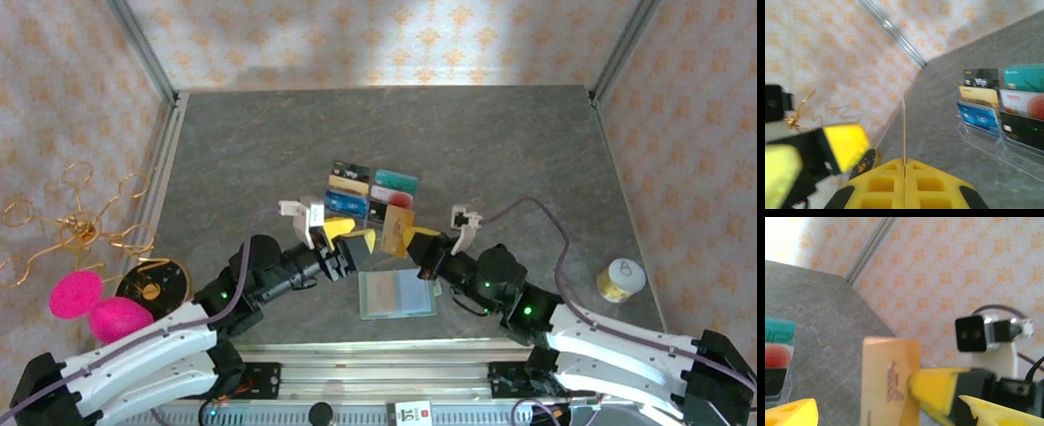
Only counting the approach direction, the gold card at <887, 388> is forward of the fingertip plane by 51 mm.
